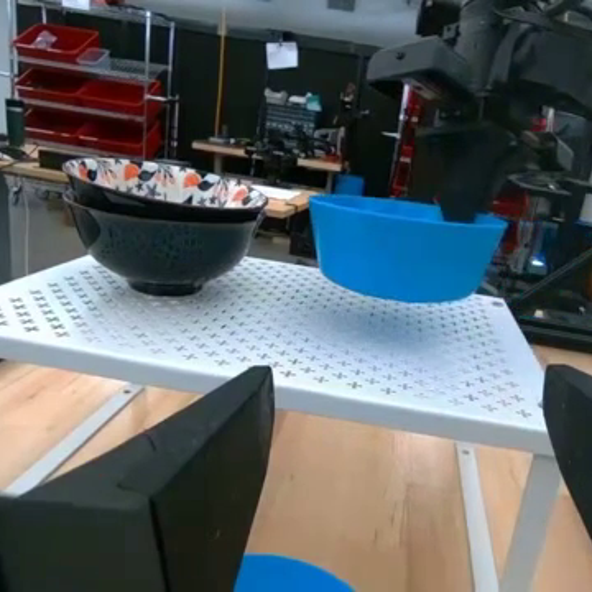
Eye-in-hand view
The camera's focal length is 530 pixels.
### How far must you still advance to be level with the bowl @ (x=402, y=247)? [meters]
0.177 m

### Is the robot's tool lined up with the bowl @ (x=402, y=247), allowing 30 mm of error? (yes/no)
yes

